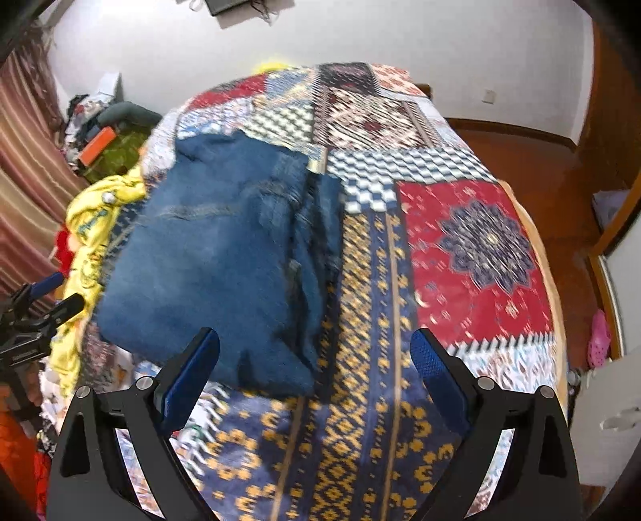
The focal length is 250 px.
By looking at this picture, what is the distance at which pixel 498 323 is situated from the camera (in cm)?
15.9

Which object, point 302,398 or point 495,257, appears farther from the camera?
point 495,257

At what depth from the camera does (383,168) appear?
0.32 meters

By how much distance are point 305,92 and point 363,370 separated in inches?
19.74

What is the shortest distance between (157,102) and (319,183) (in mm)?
1691

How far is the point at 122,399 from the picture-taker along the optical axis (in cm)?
5.4

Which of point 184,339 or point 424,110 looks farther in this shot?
point 424,110

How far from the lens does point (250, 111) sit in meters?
0.51

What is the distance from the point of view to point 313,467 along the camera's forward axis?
0.12 m

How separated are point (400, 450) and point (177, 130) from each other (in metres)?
0.74

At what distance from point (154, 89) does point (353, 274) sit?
5.829ft

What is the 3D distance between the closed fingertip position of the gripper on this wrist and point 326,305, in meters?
0.09

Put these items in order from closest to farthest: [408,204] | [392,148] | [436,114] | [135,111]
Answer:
[408,204] → [392,148] → [436,114] → [135,111]

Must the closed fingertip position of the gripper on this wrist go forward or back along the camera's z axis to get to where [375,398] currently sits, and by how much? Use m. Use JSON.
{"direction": "forward", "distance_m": 0.030}

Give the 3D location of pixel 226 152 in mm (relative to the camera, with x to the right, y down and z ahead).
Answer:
(-97, -127, 245)

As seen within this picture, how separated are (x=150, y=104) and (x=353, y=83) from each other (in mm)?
1542

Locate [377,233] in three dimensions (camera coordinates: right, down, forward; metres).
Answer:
(0.069, -0.035, 0.255)

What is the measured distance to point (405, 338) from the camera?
0.609ft

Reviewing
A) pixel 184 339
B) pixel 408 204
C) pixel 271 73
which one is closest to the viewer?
pixel 184 339

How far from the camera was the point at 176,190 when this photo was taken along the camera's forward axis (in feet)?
0.81

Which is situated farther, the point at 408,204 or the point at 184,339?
the point at 408,204

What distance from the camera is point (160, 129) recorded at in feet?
1.71

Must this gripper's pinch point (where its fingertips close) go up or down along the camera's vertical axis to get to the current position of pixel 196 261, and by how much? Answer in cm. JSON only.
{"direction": "up", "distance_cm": 4.0}

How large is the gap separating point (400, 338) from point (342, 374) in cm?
5.5

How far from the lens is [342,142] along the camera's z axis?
0.38 m

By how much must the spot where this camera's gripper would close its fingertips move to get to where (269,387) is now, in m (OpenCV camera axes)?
(-0.028, 0.039, 0.010)

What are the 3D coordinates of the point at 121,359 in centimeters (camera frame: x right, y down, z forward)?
(-22.4, 11.0, 21.2)
